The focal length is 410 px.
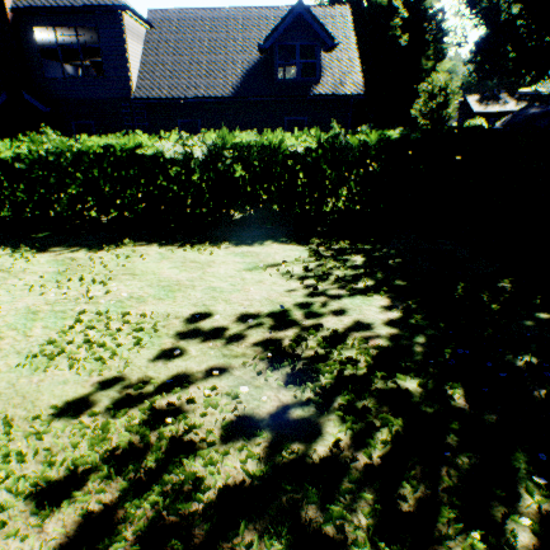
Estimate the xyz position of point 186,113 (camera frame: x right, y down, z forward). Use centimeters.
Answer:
(-418, -746, 1942)

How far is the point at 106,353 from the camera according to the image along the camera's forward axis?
17.7 ft

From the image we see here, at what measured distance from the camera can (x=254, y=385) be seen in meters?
4.53

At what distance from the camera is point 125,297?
273 inches

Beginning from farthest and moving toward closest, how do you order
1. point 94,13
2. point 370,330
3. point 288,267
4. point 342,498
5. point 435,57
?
point 435,57 > point 94,13 > point 288,267 > point 370,330 > point 342,498

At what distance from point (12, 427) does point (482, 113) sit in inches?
2817

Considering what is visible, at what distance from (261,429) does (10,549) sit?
7.10 feet

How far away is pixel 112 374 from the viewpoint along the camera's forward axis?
16.3ft

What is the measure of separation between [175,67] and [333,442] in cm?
2059

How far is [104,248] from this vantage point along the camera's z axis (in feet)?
31.4

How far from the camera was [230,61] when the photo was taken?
2022 cm

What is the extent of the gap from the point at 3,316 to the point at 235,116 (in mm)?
15590

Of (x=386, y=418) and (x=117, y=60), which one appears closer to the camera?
(x=386, y=418)

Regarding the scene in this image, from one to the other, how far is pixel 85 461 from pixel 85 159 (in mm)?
9115

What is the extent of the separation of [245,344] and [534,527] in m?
3.50

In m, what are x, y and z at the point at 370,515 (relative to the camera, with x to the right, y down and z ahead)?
(0.72, 1.82, 2.97)

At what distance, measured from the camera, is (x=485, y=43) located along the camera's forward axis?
59.1 meters

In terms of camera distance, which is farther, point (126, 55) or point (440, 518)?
point (126, 55)

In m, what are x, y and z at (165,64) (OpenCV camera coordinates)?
(-5.27, -10.04, 20.10)

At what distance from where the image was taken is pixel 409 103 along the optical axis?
53879 mm

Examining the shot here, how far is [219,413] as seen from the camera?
4115mm

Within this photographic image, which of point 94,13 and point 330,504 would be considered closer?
point 330,504

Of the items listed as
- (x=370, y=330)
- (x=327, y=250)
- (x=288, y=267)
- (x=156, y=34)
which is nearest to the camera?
(x=370, y=330)
